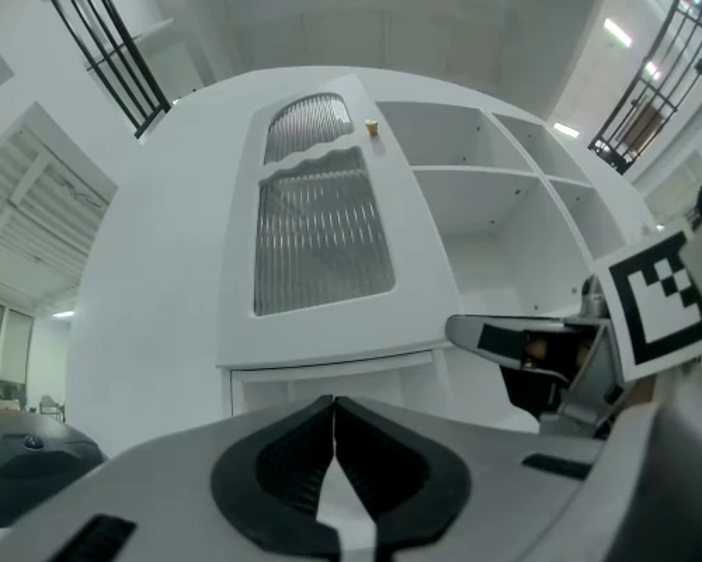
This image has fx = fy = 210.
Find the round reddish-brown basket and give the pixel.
Can't see any round reddish-brown basket

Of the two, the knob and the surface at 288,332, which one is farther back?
knob

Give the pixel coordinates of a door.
319,235

